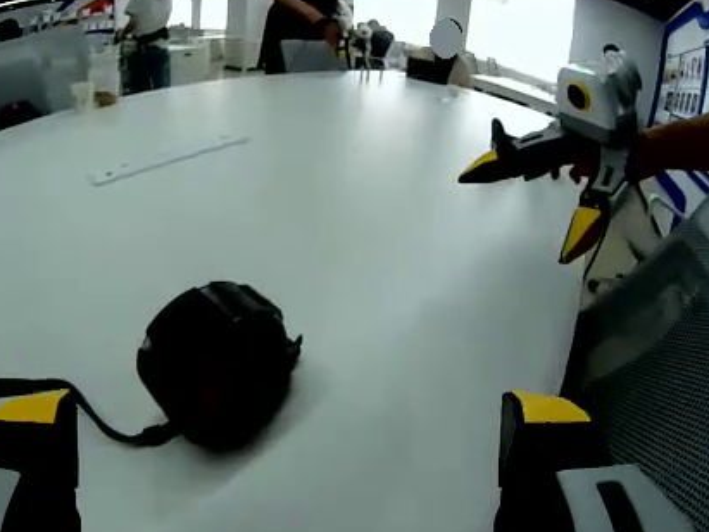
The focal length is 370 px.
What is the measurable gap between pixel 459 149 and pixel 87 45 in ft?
3.600

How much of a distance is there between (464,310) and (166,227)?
325 millimetres

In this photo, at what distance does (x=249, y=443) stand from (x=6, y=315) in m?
0.249

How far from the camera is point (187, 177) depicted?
46.4 centimetres

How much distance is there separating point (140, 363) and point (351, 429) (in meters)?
0.135

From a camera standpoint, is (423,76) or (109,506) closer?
(109,506)

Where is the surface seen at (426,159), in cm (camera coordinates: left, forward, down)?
(-14.0, 65.6, -19.6)

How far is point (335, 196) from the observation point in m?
0.478

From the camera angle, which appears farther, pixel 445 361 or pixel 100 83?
pixel 100 83

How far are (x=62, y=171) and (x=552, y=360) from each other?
703mm

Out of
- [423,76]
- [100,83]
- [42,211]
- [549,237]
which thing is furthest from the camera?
[423,76]

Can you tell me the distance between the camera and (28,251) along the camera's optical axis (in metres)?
0.278

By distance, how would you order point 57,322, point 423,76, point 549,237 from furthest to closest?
point 423,76
point 549,237
point 57,322

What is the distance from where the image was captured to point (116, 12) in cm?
378.6

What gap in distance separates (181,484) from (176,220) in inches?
11.66

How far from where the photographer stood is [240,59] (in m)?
4.871

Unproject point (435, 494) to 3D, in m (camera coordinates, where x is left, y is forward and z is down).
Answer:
(-0.056, 0.193, 0.144)

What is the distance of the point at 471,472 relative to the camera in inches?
8.20

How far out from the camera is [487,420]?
0.799 ft

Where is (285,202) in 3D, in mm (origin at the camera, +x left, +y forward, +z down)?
(86, 442, -78)

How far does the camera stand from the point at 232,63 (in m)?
4.918

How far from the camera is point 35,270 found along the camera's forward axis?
0.856 ft

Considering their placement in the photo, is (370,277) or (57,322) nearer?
(57,322)
